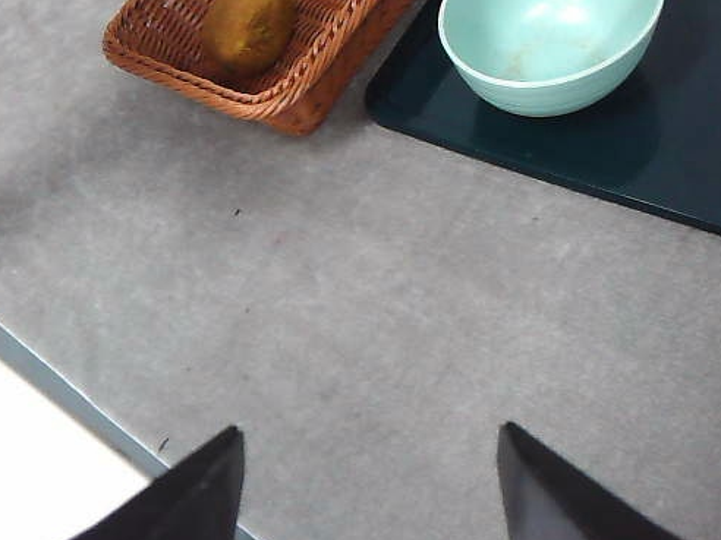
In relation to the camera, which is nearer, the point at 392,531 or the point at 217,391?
the point at 392,531

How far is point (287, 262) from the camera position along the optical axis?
41.5 cm

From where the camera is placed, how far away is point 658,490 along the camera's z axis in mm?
288

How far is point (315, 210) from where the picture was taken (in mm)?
428

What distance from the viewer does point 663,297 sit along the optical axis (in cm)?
32.7

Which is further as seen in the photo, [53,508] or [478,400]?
[53,508]

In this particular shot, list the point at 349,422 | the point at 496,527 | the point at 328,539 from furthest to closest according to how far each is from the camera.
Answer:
the point at 349,422 > the point at 328,539 > the point at 496,527

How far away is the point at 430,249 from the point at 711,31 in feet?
0.678

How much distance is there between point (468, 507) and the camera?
12.25 inches

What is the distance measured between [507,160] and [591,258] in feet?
0.261

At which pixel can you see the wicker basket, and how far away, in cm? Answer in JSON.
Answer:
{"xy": [312, 85], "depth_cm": 40.6}

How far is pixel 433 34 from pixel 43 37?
392 mm

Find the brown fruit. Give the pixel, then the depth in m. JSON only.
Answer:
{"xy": [248, 22], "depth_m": 0.461}

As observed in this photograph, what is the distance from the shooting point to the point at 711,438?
0.955 ft

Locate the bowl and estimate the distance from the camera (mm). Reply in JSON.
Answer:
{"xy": [553, 19], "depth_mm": 423}

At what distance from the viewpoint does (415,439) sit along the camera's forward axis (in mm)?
335

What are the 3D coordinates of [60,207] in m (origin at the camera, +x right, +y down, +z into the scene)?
(-0.229, -0.048, 0.512)

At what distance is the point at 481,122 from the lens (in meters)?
0.414

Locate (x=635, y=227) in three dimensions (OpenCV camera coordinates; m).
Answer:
(0.145, -0.022, 0.350)

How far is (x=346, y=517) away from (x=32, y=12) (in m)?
0.593
